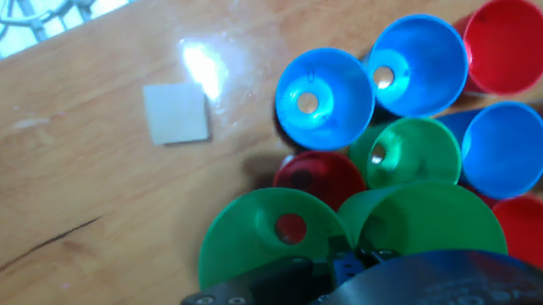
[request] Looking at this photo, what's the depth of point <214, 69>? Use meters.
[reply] 0.390
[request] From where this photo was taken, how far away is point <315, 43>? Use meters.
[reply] 0.397
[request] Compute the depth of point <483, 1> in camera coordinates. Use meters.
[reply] 0.408
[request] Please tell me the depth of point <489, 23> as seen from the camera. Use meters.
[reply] 0.362
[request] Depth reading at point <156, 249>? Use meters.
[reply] 0.400
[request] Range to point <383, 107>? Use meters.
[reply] 0.392
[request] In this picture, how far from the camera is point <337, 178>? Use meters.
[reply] 0.378
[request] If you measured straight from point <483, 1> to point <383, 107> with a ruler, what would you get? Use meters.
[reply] 0.150
